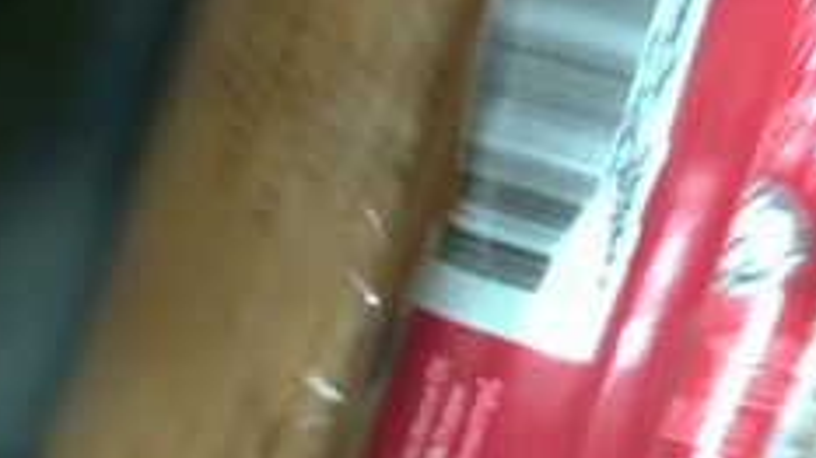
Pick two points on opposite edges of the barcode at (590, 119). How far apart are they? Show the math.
True size ≈ 1.4 cm
Edge pixels: (480, 87), (662, 140)
Size in the image = √((662 − 480)² + (140 − 87)²) = 190 px
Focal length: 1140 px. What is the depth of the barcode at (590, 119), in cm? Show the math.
Distance = focal length × true size ÷ size in the image = 1140 × 1.4 ÷ 190 = 8.4 cm
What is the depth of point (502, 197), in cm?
8.8
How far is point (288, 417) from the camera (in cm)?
9.9
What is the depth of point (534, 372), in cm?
8.9
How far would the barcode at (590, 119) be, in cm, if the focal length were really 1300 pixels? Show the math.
Distance = focal length × true size ÷ size in the image = 1300 × 1.4 ÷ 190 = 9.6 cm
